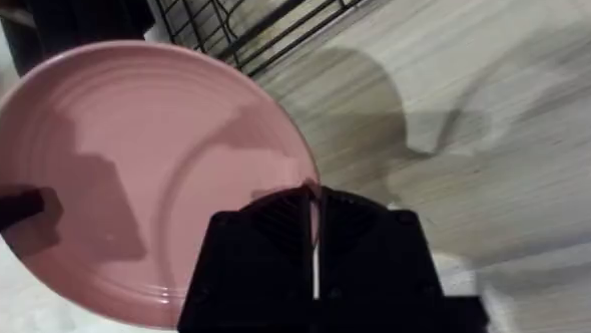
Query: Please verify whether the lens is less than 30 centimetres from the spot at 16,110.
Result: Yes.
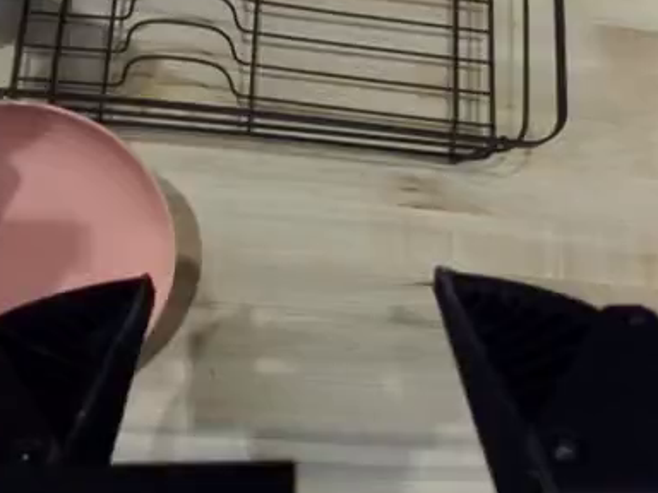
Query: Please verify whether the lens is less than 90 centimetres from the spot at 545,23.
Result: Yes.
